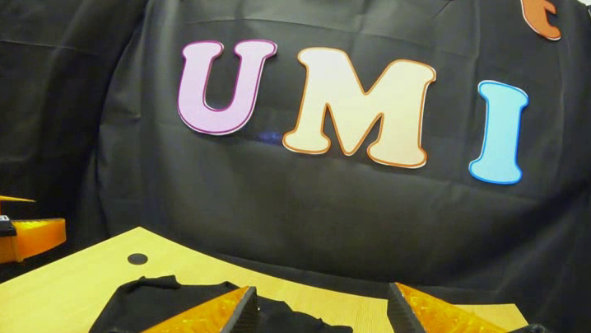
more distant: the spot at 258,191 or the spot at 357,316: The spot at 258,191.
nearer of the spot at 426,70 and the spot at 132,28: The spot at 426,70.
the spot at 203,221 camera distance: 72.3 cm.
